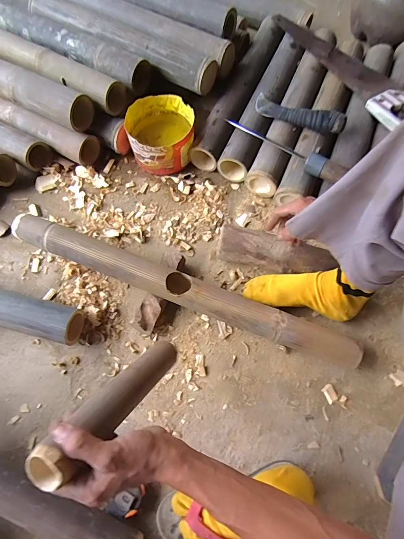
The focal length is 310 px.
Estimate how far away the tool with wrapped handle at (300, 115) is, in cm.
69.2
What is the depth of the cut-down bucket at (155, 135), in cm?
73.6
